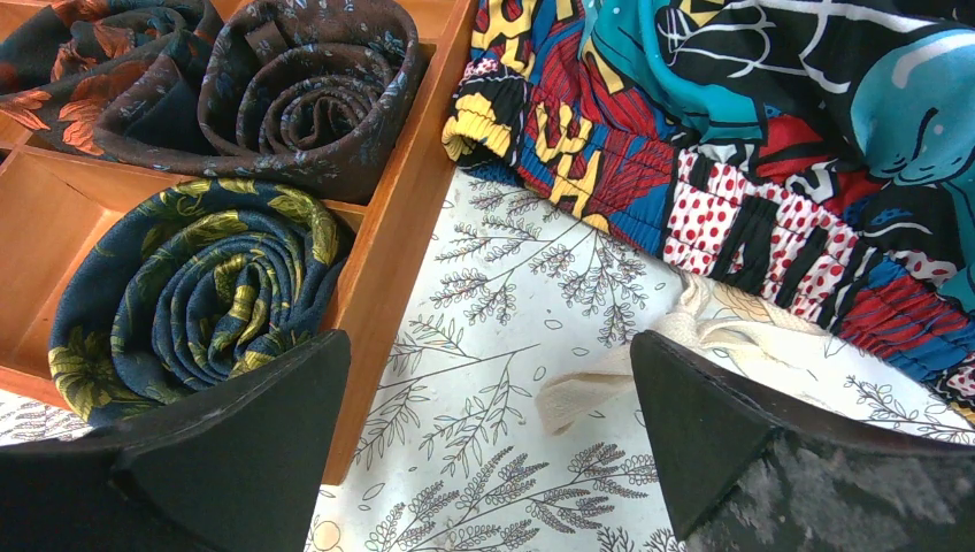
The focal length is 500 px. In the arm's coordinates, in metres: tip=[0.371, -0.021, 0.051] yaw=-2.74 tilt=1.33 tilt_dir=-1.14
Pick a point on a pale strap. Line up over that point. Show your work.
Pale strap: pixel (615, 374)
Spot straight below the gripper: (505, 382)
Error right in the picture: about 0.042 m
Error up in the picture: about 0.001 m
Picture right, in the arm's axes = (cos(yaw), sin(yaw)) = (cos(-2.74), sin(-2.74)) = (-0.920, -0.391)
Picture up, in the arm's axes = (-sin(yaw), cos(yaw)) = (0.391, -0.920)
Move = error right * picture right + error up * picture up = 0.042 * (-0.920, -0.391) + 0.001 * (0.391, -0.920) = (-0.038, -0.017) m
Goal = tip + move = (0.371, -0.021) + (-0.038, -0.017) = (0.333, -0.038) m
Length of the move = sqrt((-0.038)^2 + (-0.017)^2) = 0.042 m
Lined up before moving (within 0.02 m)? 0.042 >= 0.02, so no
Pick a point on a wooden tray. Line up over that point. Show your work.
Wooden tray: pixel (397, 231)
Spot straight below the gripper: (505, 382)
Error right in the picture: about -0.036 m
Error up in the picture: about 0.049 m
Picture right, in the arm's axes = (cos(yaw), sin(yaw)) = (cos(-2.74), sin(-2.74)) = (-0.920, -0.391)
Picture up, in the arm's axes = (-sin(yaw), cos(yaw)) = (0.391, -0.920)
Move = error right * picture right + error up * picture up = -0.036 * (-0.920, -0.391) + 0.049 * (0.391, -0.920) = (0.052, -0.031) m
Goal = tip + move = (0.371, -0.021) + (0.052, -0.031) = (0.423, -0.052) m
Length of the move = sqrt(0.052^2 + (-0.031)^2) = 0.061 m
Lined up before moving (within 0.02 m)? 0.061 >= 0.02, so no
